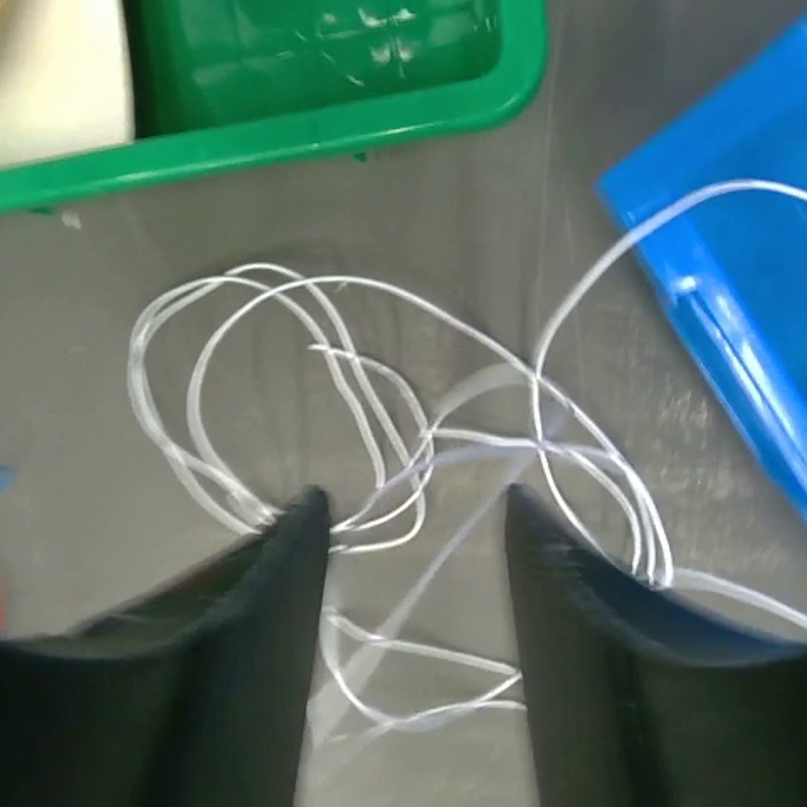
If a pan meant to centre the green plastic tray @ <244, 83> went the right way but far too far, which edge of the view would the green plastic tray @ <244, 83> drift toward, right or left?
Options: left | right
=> right
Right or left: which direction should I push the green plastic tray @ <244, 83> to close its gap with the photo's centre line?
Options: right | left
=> right
